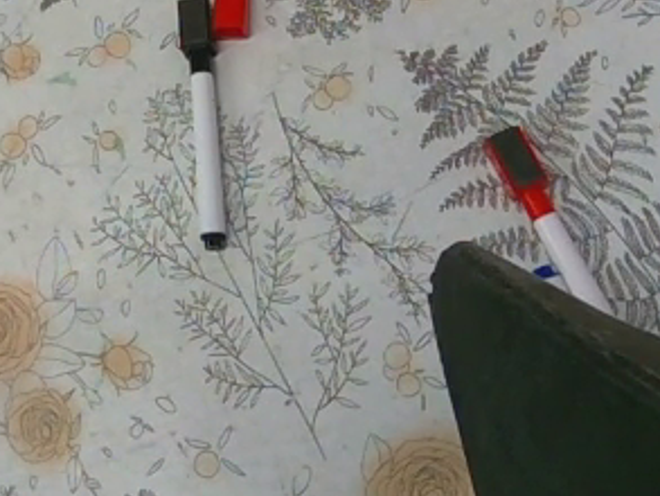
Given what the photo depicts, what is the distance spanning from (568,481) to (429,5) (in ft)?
1.001

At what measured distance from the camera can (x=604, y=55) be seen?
0.379m

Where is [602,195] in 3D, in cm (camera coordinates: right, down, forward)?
(9.4, -2.0, 36.6)

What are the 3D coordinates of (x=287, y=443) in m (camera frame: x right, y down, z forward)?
(-0.017, 0.068, 0.352)

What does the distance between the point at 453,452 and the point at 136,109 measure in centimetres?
17.7

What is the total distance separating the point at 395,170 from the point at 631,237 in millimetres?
84

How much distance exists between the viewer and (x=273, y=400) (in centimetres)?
35.6

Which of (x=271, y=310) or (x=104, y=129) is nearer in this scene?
(x=271, y=310)

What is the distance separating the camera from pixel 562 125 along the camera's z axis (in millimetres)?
374

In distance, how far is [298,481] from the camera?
34.9cm

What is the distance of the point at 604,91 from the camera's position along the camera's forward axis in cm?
37.5

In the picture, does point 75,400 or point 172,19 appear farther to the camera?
point 172,19

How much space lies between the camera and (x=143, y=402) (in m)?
0.360

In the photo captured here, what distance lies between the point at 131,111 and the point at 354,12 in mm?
99

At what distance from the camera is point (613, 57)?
37.8 centimetres

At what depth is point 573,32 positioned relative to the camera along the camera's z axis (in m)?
0.382

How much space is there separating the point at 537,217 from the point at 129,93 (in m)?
0.165

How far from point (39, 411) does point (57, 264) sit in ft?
0.185

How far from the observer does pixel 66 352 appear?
1.202 ft

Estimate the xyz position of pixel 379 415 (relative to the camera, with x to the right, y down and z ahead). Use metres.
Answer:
(0.015, 0.057, 0.352)
